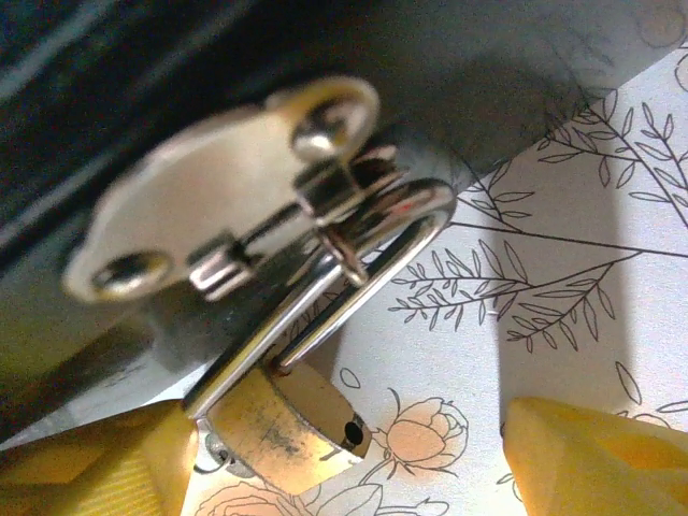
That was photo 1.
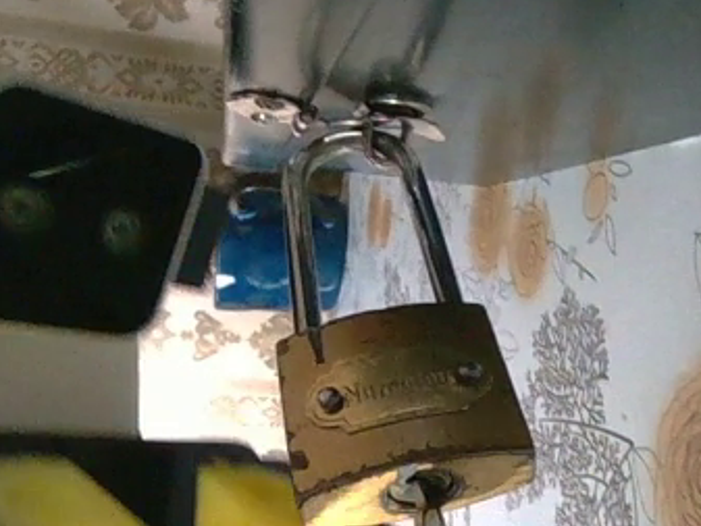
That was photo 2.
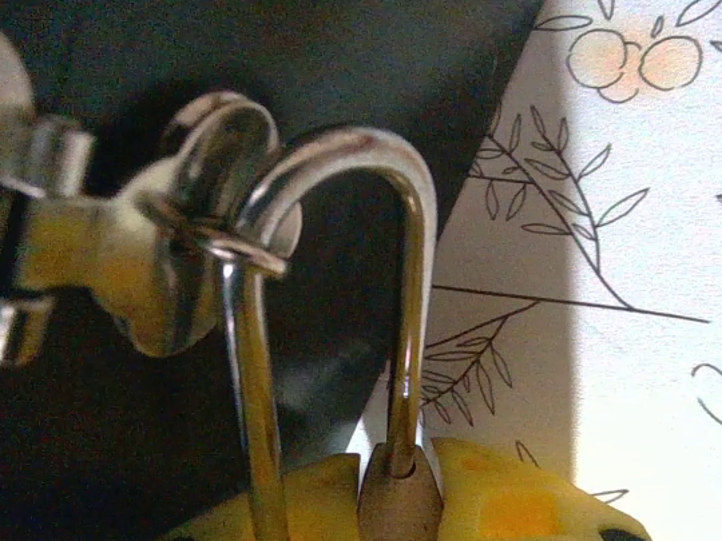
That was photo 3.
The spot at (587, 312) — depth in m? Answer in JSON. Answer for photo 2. {"estimate_m": 0.186}
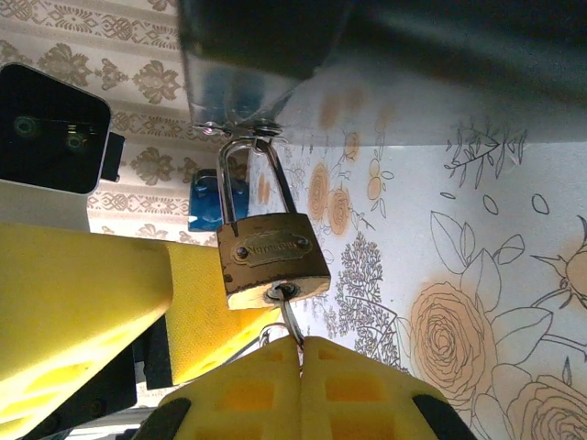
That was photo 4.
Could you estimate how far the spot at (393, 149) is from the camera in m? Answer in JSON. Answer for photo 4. {"estimate_m": 0.158}
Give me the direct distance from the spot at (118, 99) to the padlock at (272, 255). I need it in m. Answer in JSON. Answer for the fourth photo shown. {"estimate_m": 0.599}
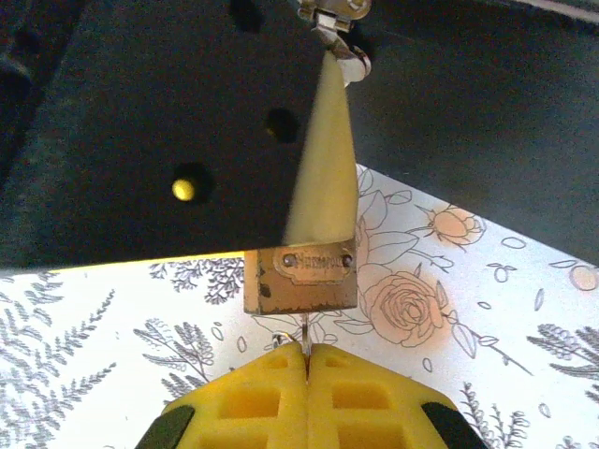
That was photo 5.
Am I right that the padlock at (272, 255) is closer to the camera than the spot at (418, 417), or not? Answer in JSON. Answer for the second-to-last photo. {"estimate": false}
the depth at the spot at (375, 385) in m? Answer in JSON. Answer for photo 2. {"estimate_m": 0.102}
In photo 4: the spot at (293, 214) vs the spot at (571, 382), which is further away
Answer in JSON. {"estimate": "spot at (293, 214)"}
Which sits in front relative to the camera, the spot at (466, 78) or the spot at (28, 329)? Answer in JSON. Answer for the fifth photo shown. {"estimate": "spot at (466, 78)"}
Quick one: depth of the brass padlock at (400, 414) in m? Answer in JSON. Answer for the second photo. {"estimate_m": 0.099}
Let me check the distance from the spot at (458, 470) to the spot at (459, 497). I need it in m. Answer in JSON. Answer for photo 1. {"estimate_m": 0.006}
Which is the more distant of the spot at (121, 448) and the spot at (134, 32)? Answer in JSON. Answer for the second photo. {"estimate": "spot at (134, 32)"}
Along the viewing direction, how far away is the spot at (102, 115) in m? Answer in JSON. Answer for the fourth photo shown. {"estimate_m": 0.153}
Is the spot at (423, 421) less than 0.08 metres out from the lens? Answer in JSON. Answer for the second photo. {"estimate": false}
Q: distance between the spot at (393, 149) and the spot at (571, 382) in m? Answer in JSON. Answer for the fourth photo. {"estimate_m": 0.105}
